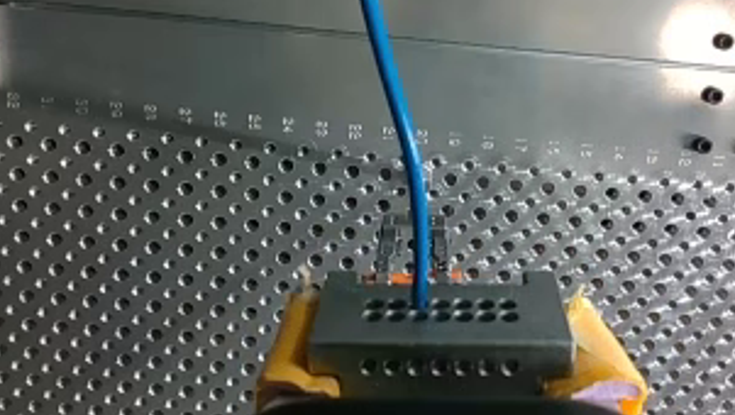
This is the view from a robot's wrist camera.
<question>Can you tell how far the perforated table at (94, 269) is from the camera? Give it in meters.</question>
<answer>0.480 metres.</answer>
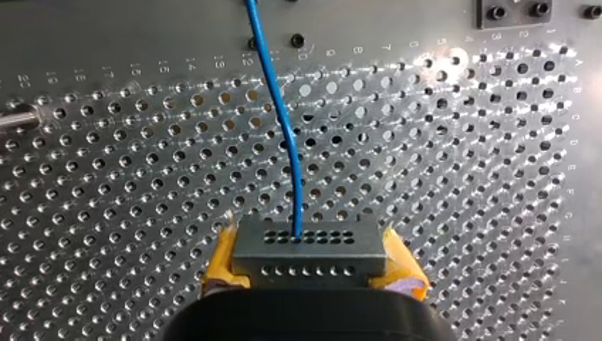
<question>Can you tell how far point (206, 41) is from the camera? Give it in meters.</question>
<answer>0.303 metres.</answer>
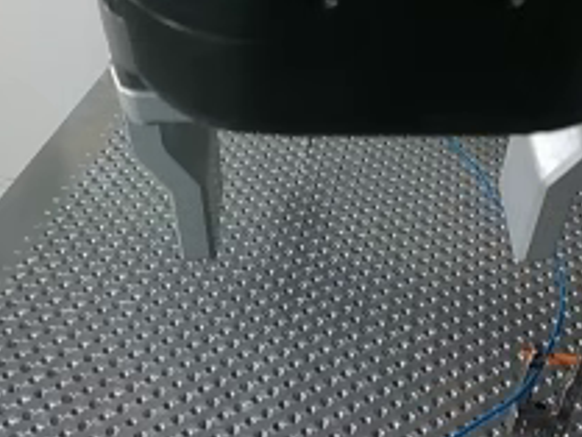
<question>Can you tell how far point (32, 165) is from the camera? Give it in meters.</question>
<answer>0.829 metres.</answer>
